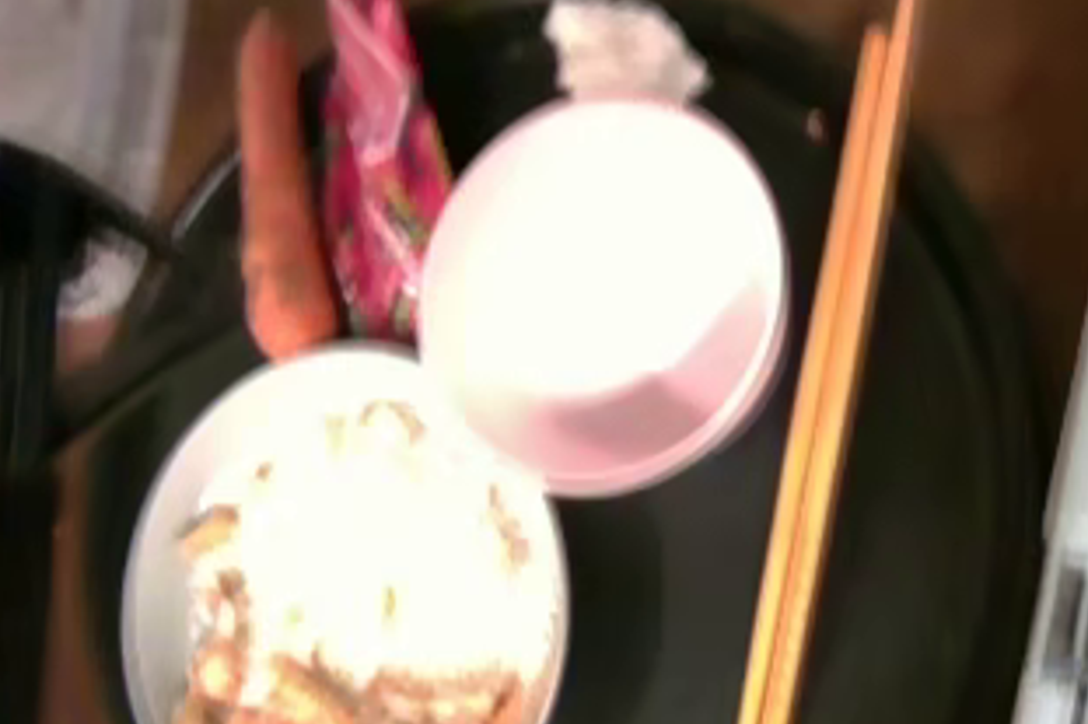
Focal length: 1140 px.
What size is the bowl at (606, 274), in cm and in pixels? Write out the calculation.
Real span ~ 12.2 cm
Opposite edges: (603, 99), (603, 494)
Span in pixels = 494 - 99 = 395 px
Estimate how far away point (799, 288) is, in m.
0.371
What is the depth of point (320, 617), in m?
0.414
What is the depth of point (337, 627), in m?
0.411
